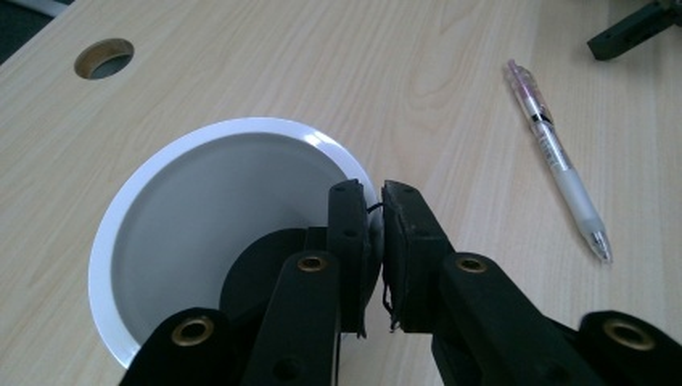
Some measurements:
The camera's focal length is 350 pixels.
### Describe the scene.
A black gripper reaches over a light wood-grain table, with its jaws at the rim of a round white container. A pen with a clear and white barrel lies to the right, and a round hole is cut into the table at the upper left. Part of another black object shows in the upper right corner.

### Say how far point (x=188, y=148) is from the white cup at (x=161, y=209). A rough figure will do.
Roughly 0.02 m.

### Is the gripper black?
Yes, the gripper is black.

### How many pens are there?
There is one pen.

